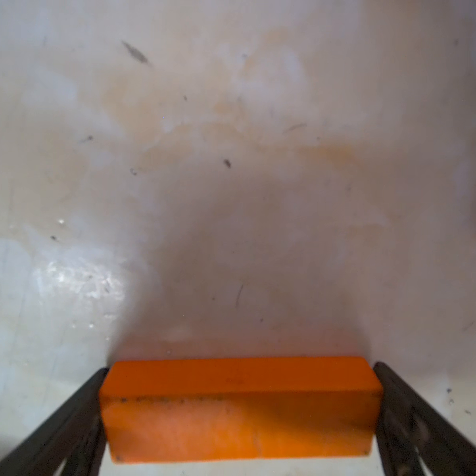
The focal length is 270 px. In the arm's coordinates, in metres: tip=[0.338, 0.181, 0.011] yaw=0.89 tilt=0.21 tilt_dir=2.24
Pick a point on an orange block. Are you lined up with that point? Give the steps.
Orange block: pixel (237, 408)
Going straight down, the gripper lands at: (231, 388)
Gap right in the image ≈ 0.002 m
Gap up in the image ≈ 0.004 m
Image right, in the arm's axes = (cos(yaw), sin(yaw)) = (cos(0.89), sin(0.89)) = (0.629, 0.777)
Image up, in the arm's axes = (-sin(yaw), cos(yaw)) = (-0.777, 0.629)
Move = gap right · image right + gap up · image up = 0.002 · (0.629, 0.777) + 0.004 · (-0.777, 0.629) = (-0.002, 0.004) m
Goal = tip + move = (0.338, 0.181) + (-0.002, 0.004) = (0.336, 0.185) m
Length of the move = √((-0.002)² + 0.004²) = 0.004 m
Lined up (within 0.02 m)? 0.004 < 0.02, so yes
